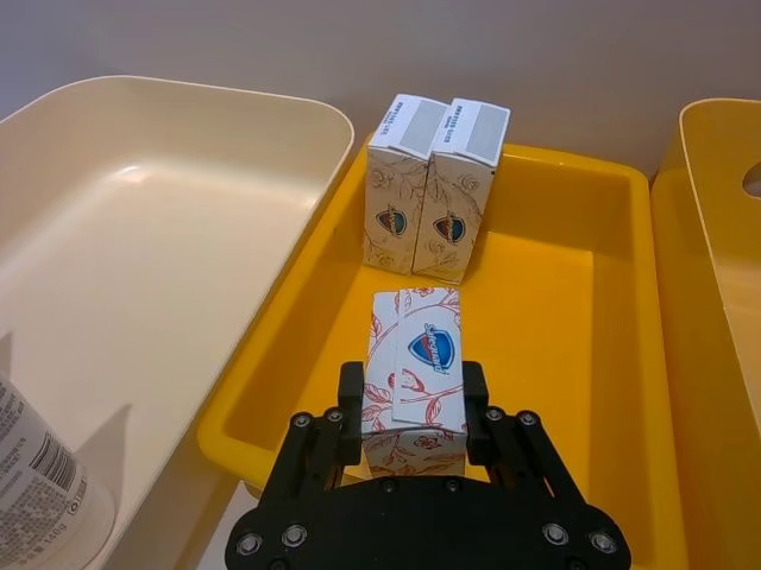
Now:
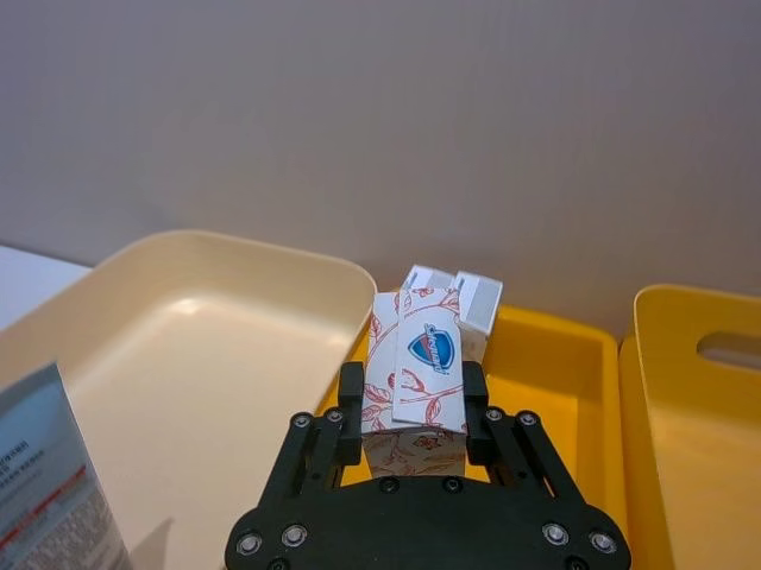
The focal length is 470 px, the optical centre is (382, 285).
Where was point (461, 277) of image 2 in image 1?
[458, 104]
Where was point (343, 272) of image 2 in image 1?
[311, 115]
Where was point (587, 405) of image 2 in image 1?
[606, 260]
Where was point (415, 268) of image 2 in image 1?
[399, 98]
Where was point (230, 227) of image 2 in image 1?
[166, 67]
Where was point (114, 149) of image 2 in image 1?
out of view
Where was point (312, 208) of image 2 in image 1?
[264, 28]
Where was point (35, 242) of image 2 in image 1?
out of view
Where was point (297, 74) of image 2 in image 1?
out of view
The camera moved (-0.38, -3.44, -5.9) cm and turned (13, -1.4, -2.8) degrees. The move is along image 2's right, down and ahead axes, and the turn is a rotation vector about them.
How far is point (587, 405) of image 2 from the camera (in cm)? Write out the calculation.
Match in image 1: (606, 260)
Lens distortion: small
Corrected for the turn = (606, 260) rotated by (-13, 1.4, 2.8) degrees = (623, 380)
Parallax in x = 623 - 587 = 36 px
Pixels from centre = 623 - 382 = 241 px
Depth = (focal length · move right - pixels from centre · move ahead) / parallax = (470 · (-0.38) - 241 · (-5.9)) / 36 = (-178.6 - (-1421.9)) / 36 = 1243.3 / 36 = 34.5 cm
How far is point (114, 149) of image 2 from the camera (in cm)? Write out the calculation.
Match in image 1: out of view, so can't triangulate
Estimated depth ≈ 43.4 cm
